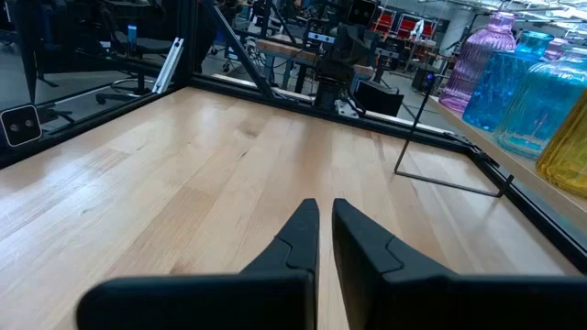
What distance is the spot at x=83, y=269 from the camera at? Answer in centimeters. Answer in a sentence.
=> In this image, the depth of the spot at x=83, y=269 is roughly 24.3 cm.
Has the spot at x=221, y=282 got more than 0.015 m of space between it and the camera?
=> yep
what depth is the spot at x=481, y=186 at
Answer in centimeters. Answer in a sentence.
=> The distance from the camera to the spot at x=481, y=186 is 57.4 cm.
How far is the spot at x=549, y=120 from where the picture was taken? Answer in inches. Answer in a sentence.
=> The estimated depth of the spot at x=549, y=120 from the camera is 10.0 in.
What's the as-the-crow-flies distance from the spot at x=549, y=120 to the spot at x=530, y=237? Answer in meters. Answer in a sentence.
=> In the real scene, the spot at x=549, y=120 and the spot at x=530, y=237 are separated by 0.270 m, point to point.
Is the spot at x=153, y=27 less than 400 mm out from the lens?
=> nope
